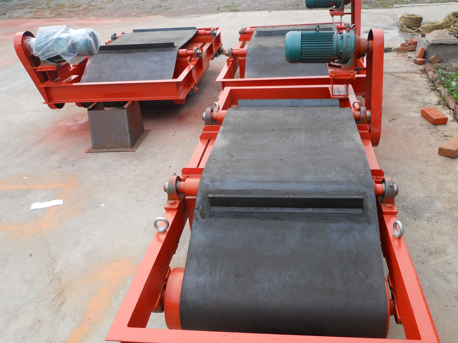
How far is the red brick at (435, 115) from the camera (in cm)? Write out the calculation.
Edge pixels: (423, 108), (445, 123)
Actual span: about 22.1 cm
Span in the image = sqrt((445 - 423)^2 + (123 - 108)^2) = 27 px
Focal length: about 420 px
Distance = focal length * actual span / span in the image = 420 * 22.1 / 27 = 343.8 cm
